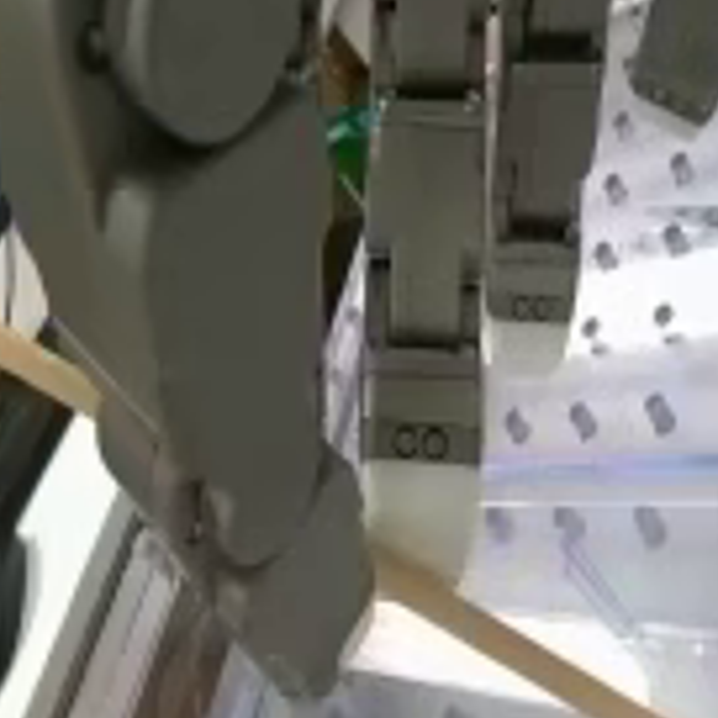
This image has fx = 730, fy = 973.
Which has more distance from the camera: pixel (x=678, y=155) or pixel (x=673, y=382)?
pixel (x=678, y=155)
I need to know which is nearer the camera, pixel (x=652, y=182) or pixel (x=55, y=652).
pixel (x=652, y=182)
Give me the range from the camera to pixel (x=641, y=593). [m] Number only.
0.17
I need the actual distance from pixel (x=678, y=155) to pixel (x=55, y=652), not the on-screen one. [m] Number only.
0.47
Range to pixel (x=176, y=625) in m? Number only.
0.24
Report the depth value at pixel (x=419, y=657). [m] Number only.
0.23
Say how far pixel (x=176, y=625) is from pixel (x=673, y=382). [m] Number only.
0.16
